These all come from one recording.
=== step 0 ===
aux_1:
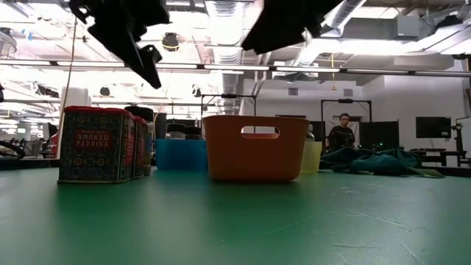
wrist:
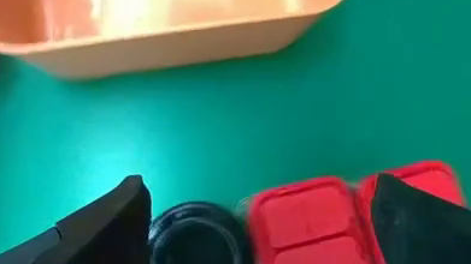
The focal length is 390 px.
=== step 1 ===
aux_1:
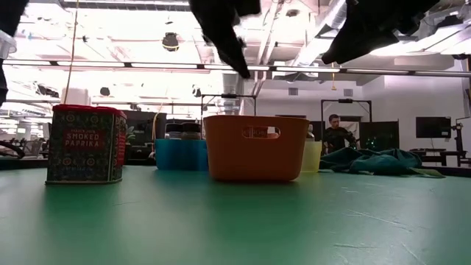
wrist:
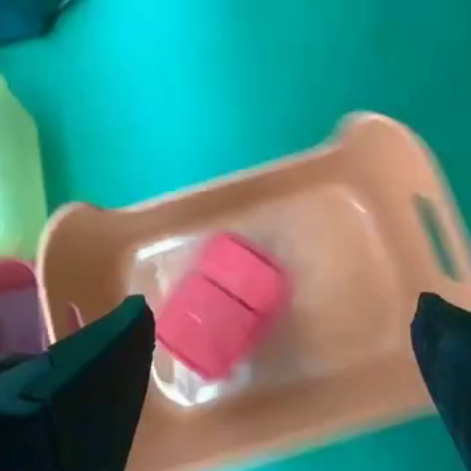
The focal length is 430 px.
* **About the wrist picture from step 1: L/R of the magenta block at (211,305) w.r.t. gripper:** Left.
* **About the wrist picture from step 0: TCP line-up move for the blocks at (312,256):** 0.03 metres to the right, 0.06 metres down.
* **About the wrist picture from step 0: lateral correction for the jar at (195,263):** Left.
